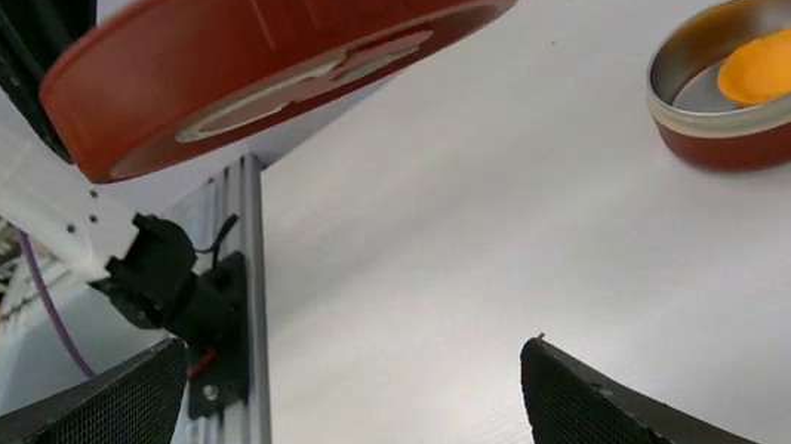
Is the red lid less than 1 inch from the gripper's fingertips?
No.
